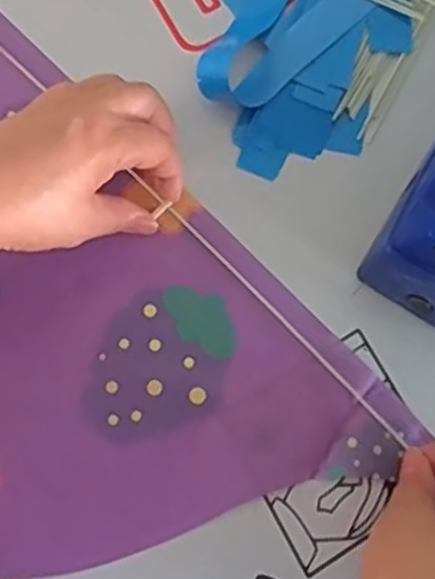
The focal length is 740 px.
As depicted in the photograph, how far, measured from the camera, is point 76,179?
35.4 centimetres

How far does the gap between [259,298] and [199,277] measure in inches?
1.40

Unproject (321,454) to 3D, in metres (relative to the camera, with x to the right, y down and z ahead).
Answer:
(0.055, 0.086, 0.399)

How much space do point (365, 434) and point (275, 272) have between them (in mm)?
100

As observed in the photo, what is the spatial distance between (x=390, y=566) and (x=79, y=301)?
0.21 metres

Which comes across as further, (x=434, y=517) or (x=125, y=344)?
(x=125, y=344)

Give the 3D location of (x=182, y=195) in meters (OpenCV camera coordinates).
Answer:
(-0.020, -0.055, 0.425)

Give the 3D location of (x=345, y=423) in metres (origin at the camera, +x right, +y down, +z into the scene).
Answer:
(0.068, 0.071, 0.402)

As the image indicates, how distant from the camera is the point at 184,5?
449 mm

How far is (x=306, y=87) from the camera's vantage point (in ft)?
1.41

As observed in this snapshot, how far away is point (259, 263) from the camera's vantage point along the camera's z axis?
0.42 meters

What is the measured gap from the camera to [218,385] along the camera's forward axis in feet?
1.33

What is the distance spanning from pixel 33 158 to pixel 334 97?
0.19 m

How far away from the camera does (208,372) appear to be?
1.340 ft

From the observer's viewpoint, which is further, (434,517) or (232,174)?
(232,174)

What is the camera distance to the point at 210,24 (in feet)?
1.47

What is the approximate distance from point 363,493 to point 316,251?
133mm

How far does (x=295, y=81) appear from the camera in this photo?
16.84 inches

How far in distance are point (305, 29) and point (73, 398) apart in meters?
0.25

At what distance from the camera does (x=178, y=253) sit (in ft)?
1.38
